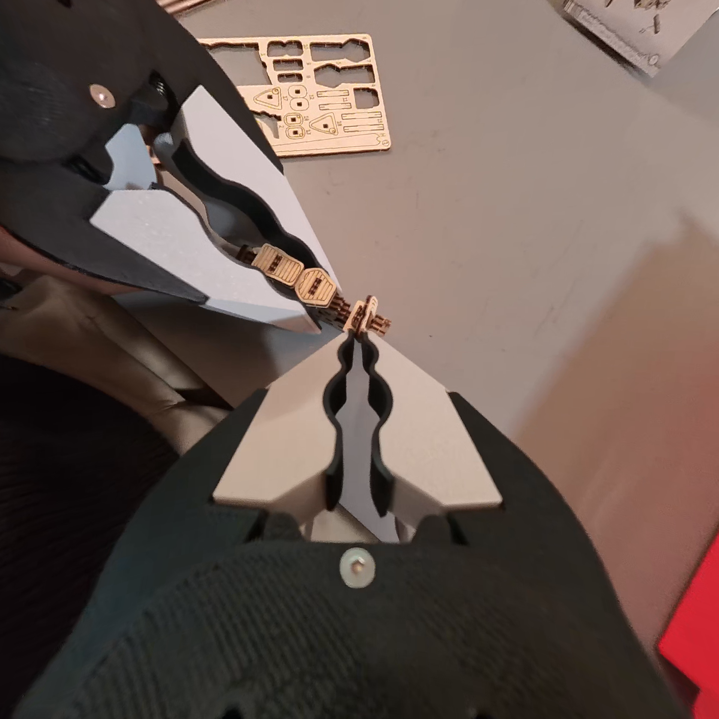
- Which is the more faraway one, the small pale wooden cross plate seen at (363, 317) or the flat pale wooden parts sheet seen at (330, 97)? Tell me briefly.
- Looks like the flat pale wooden parts sheet.
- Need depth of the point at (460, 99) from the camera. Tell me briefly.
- About 21.9cm.
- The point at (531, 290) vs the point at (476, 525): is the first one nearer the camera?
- Nope
